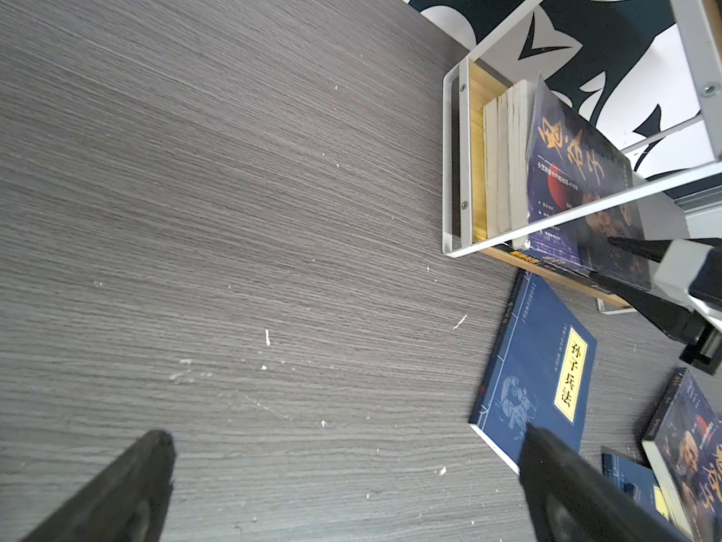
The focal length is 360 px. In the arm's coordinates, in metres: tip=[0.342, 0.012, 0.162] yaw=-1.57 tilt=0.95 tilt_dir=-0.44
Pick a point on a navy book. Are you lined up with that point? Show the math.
Navy book: at (578, 170)
Where the gripper would land if lowered straight down: (214, 419)
Offset right in the image ≈ 0.296 m
Offset up in the image ≈ 0.200 m
Image right, in the arm's axes = (cos(yaw), sin(yaw)) = (cos(-1.57), sin(-1.57)) = (0.001, -1.000)
Image up, in the arm's axes = (-sin(yaw), cos(yaw)) = (1.000, 0.001)
Move = offset right × image right + offset up × image up = 0.296 × (0.001, -1.000) + 0.200 × (1.000, 0.001) = (0.200, -0.296) m
Goal = tip + move = (0.342, 0.012) + (0.200, -0.296) = (0.542, -0.284) m
Distance to move = √(0.200² + (-0.296)²) = 0.357 m
Lined up (within 0.02 m)? 0.357 ≥ 0.02, so no
